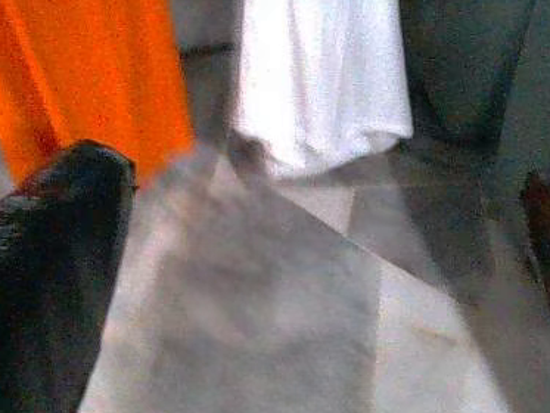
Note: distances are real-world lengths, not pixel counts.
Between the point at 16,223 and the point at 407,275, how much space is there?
851mm

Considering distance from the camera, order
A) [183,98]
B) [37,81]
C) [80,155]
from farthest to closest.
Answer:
[183,98]
[37,81]
[80,155]

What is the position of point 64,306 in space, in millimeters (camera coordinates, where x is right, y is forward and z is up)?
(-26, 74, -12)

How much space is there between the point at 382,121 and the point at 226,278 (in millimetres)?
323

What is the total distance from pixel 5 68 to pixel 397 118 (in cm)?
52.8

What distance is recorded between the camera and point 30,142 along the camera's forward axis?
74.7cm

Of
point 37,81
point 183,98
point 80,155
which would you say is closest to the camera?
point 80,155

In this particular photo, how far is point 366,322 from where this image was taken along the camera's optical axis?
33.11 inches

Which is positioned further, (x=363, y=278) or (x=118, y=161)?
(x=363, y=278)

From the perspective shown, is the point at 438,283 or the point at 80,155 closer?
the point at 80,155

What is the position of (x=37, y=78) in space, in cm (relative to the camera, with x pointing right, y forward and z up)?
(-27.6, 68.4, 14.8)

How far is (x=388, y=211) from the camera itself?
3.131 feet

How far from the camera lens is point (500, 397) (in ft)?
2.566

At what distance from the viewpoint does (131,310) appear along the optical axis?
85.3 cm

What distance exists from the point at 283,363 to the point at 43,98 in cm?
45.4

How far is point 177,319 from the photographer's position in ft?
2.774

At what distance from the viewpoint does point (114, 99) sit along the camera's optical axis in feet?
2.657

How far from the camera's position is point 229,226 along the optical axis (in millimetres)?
941

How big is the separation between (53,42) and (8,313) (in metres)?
0.703

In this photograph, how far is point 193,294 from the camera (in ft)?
2.852

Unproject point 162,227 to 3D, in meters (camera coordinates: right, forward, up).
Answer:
(-0.175, 0.940, -0.032)

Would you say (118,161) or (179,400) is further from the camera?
(179,400)

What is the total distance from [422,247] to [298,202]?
0.206m
